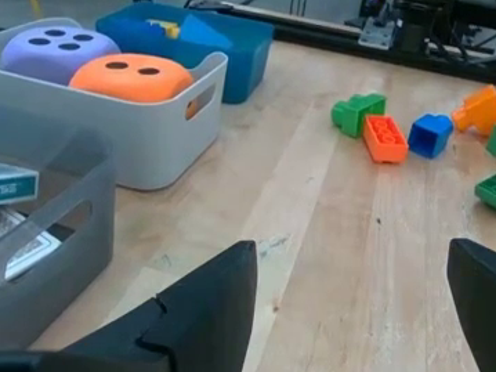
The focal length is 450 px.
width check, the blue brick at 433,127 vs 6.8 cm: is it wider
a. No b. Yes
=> a
